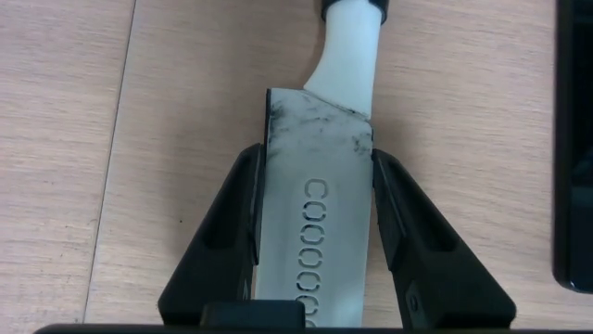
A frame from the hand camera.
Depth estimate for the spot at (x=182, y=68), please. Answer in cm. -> Somewhere near 14 cm.
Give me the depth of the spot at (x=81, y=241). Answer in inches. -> Looks like 5 in.
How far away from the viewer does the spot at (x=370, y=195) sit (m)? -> That's 0.13 m.
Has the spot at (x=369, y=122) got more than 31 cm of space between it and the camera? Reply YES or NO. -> NO
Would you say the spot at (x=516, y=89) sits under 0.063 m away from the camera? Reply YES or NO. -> NO
